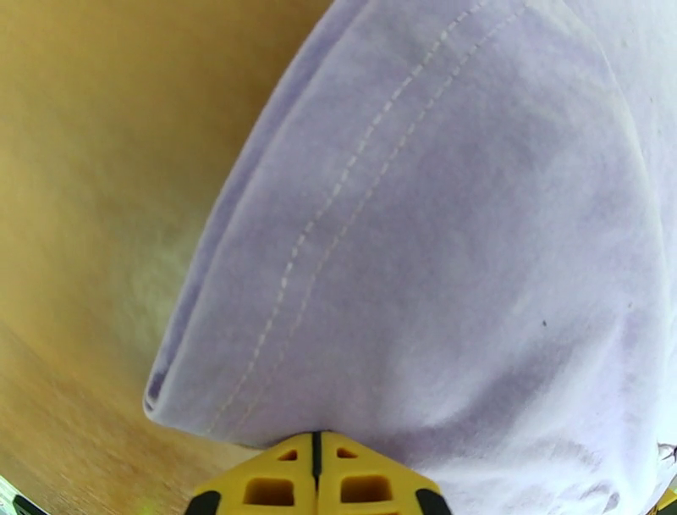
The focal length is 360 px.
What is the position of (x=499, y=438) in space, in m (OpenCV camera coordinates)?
(0.054, 0.052, 0.089)

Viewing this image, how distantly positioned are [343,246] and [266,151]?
0.93 inches

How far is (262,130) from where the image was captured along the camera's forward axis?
0.062 m

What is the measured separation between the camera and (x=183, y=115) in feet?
0.198

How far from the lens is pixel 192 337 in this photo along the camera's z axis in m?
0.075

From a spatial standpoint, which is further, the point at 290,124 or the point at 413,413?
the point at 413,413

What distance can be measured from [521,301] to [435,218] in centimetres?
3.1

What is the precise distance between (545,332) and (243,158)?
0.272ft

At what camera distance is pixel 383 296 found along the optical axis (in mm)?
73

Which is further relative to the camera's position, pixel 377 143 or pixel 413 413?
pixel 413 413

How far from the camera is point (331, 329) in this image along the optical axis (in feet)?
0.247

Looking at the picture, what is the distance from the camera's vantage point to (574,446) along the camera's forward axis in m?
0.099

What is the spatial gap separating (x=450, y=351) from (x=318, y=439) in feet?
0.124

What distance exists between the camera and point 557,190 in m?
0.065

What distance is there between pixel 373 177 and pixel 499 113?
3.0 cm

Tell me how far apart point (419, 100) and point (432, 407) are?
2.85 inches

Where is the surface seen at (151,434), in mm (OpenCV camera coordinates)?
(-52, 51, 90)

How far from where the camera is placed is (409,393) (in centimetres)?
8.1

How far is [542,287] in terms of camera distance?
0.073m

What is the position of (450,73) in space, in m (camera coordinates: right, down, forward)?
(0.025, -0.038, 0.058)
